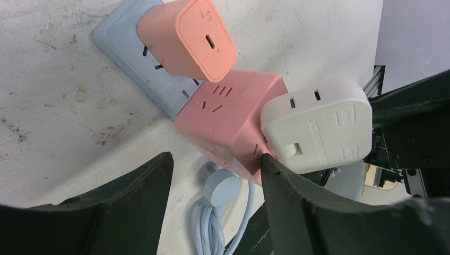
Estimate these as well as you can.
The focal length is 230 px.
1. To crop this photo so the pink socket cube at (223, 122) is cut out but the blue strip stays in, which side should be trimmed: left or right?
right
2. Treating the picture as a map oriented with south at the top, which is further south: the white plug or the blue strip?
the blue strip
3. If you scanned the image starting at its left edge, which would you reach last, the white plug or the pink socket cube at (223, 122)?
the white plug
4. From the camera's point of view, which way should the gripper move to get away from the white plug, right or left?
left
5. If you counted objects on each side of the photo's vertical midline, which side's count, right or left, would include the blue strip?
left
6. A caption banner slides in from one edge of the photo. From which edge, bottom or top, must it come to cover the pink charger before the pink socket cube at (223, 122)?
top
